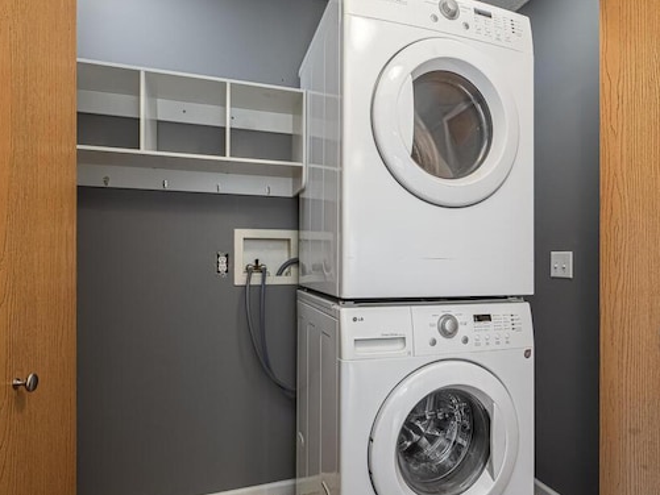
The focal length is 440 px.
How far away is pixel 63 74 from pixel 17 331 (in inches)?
24.4

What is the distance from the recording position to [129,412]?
6.28 ft

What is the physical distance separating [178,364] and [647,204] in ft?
6.16

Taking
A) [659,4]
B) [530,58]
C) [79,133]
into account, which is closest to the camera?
[659,4]

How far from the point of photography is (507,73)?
1413 millimetres

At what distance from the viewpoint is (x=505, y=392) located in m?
1.33

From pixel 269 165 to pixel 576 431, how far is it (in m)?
1.73

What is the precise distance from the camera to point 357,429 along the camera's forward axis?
4.00 ft

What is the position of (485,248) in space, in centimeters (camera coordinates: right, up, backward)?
(51, 0, -139)

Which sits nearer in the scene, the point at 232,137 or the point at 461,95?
the point at 461,95

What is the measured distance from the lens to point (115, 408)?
1.90 m

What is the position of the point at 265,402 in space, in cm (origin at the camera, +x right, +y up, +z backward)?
(-29, -72, -206)

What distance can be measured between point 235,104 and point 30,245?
122 cm

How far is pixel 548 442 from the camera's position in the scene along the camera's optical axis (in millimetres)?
1969

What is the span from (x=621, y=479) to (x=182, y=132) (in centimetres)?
211

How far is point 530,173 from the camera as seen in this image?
144cm

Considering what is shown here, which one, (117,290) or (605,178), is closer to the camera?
(605,178)

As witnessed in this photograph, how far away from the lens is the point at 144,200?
1933 millimetres

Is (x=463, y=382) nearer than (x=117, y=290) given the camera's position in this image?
Yes

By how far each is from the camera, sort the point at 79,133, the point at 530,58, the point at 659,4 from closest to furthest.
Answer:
the point at 659,4 < the point at 530,58 < the point at 79,133

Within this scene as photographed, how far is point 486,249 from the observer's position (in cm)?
139

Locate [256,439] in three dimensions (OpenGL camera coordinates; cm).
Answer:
(-33, -88, -205)

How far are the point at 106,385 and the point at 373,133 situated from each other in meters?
1.52
